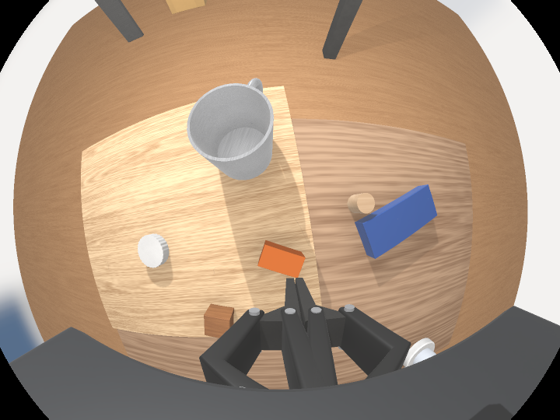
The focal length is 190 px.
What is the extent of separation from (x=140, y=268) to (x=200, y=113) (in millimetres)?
274

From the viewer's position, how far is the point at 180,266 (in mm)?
270

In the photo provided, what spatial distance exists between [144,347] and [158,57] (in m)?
1.959

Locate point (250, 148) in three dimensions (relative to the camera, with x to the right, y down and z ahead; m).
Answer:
(-0.044, -0.090, 0.271)

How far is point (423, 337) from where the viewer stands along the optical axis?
0.296 m

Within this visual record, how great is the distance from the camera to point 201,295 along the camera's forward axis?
0.272m

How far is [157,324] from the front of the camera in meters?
0.267

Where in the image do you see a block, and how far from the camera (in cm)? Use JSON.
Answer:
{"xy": [281, 259], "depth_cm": 24.1}

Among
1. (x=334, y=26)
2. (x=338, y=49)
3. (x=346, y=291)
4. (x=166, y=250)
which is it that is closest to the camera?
(x=166, y=250)

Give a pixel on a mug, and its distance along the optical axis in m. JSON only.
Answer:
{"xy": [233, 129], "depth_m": 0.269}

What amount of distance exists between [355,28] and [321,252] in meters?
2.092

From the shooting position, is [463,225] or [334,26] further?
[334,26]

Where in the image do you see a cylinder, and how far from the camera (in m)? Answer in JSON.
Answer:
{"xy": [361, 203], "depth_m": 0.249}

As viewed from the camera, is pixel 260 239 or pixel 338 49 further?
pixel 338 49

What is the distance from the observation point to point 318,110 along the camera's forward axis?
3.748ft

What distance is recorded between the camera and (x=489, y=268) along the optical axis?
4.122ft

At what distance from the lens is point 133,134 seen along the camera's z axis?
0.264 meters

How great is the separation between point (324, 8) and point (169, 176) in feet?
7.375

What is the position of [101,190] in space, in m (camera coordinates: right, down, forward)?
(-0.344, -0.038, 0.260)

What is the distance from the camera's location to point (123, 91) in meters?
1.062

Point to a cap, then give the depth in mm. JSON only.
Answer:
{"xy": [153, 250], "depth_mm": 249}
